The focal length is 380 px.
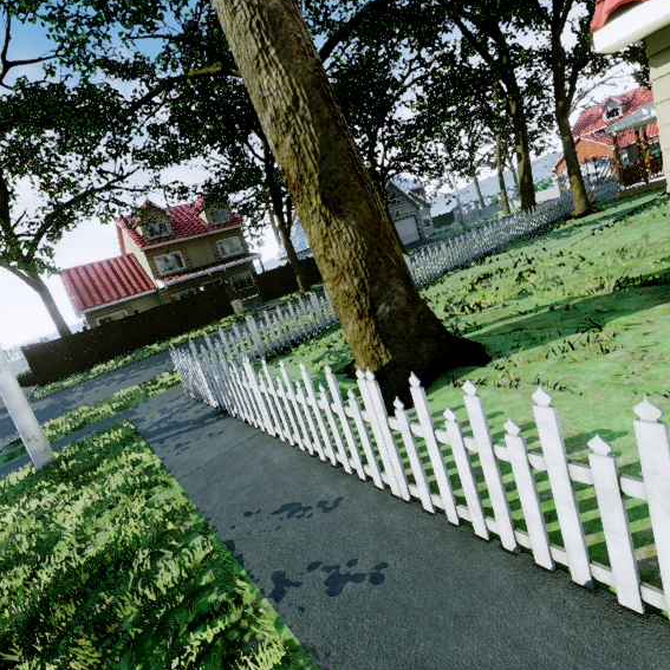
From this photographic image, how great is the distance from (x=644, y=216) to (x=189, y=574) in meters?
15.0

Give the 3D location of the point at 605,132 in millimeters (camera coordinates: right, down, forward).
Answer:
(34194, -25768, 48625)

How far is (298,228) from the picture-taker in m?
45.8

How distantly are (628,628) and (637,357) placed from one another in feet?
9.59

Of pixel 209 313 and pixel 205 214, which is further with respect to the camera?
pixel 205 214

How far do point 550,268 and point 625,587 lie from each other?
8.74 m

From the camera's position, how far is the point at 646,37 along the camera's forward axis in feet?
13.5

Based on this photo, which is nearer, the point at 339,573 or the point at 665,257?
the point at 339,573

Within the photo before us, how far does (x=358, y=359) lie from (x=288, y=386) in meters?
1.53

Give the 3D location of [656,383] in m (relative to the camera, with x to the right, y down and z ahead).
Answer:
(2.80, 0.41, 3.45)

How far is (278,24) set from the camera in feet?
14.0

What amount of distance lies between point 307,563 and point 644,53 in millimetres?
20654

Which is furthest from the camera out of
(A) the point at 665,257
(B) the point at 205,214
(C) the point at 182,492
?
(B) the point at 205,214

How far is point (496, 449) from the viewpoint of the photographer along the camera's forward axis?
7.21 feet

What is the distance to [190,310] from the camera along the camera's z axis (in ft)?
79.0

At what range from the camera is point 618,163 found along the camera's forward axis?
18.7 m

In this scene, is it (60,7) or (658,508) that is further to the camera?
(60,7)

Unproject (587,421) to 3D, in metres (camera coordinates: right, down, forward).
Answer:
(2.10, 0.71, 3.27)

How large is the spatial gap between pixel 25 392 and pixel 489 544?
82.1ft

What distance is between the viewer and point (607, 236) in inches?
419

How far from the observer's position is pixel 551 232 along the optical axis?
49.7 ft

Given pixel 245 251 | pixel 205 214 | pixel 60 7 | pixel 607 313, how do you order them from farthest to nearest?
pixel 245 251
pixel 205 214
pixel 60 7
pixel 607 313

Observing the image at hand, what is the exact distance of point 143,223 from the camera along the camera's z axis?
24.9m
